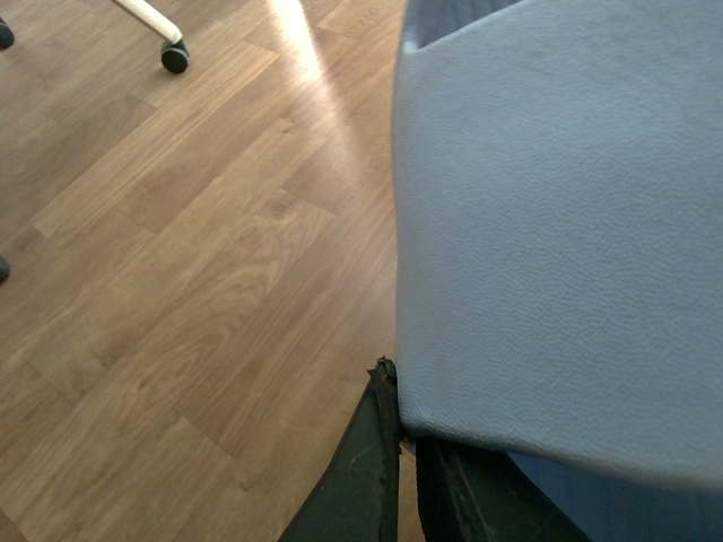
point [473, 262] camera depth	7.0 cm
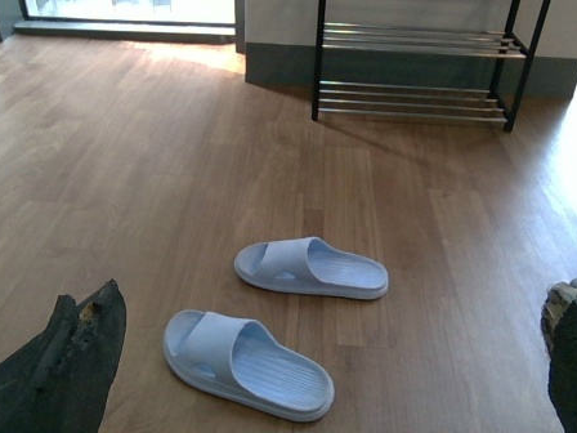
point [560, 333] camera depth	9.4 cm
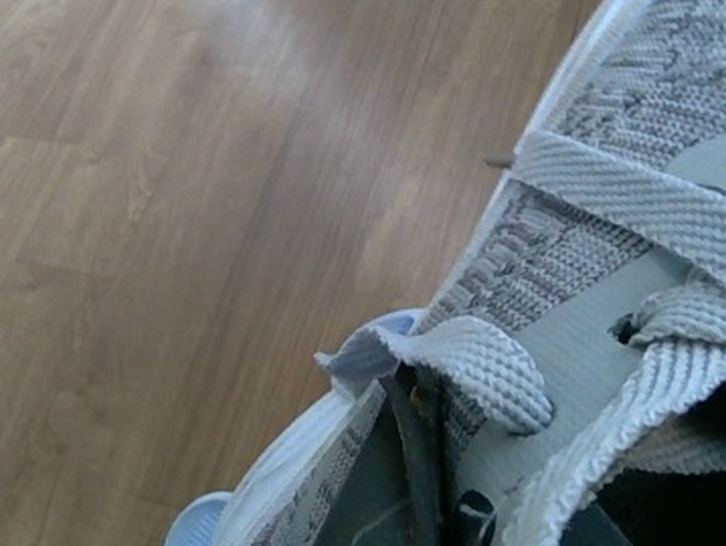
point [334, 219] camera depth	67.4 cm
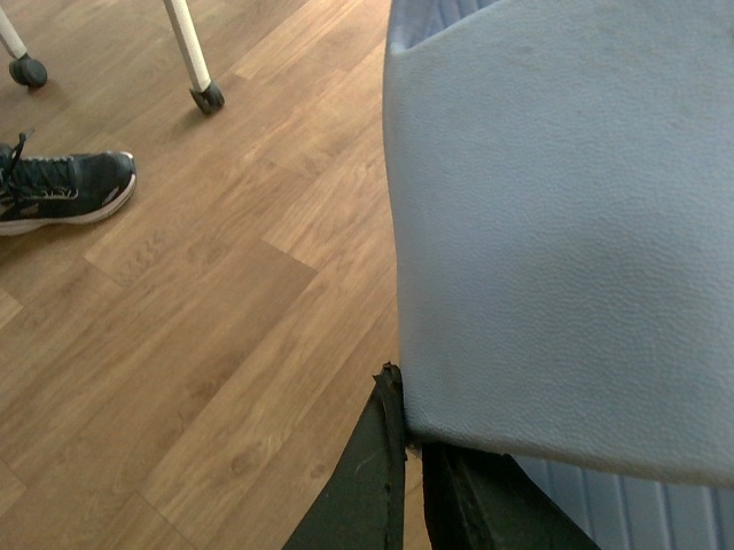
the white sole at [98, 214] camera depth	68.0 cm
